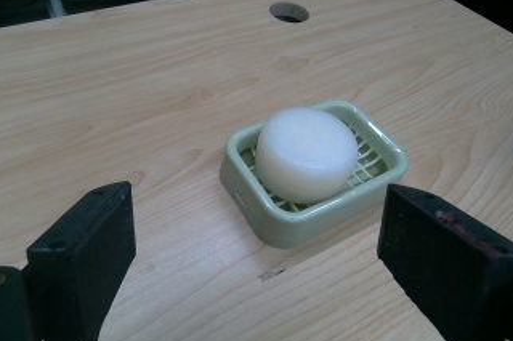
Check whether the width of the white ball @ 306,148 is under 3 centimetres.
No.

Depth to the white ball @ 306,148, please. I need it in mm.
The depth is 220 millimetres.

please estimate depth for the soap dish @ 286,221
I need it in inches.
I'd estimate 8.4 inches.

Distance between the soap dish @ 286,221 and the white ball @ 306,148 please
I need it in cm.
Close to 4.8 centimetres.

